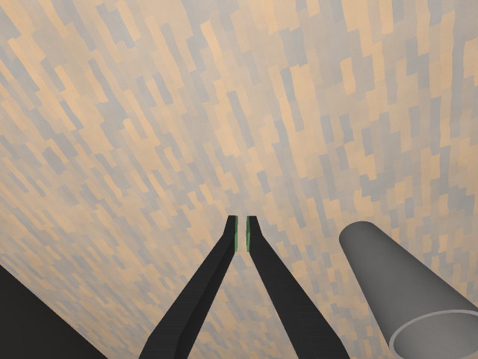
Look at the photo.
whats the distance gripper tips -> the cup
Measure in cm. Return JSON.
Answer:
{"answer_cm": 13.8}
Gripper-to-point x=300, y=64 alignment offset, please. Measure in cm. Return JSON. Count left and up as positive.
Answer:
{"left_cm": -5.3, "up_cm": 9.4}
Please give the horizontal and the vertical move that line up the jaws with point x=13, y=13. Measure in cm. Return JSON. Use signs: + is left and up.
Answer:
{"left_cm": 20.1, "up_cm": 13.4}
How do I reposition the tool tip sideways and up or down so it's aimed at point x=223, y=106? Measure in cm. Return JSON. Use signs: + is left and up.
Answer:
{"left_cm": 1.8, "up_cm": 5.9}
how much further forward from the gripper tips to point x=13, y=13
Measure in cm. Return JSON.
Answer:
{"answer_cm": 12.0}
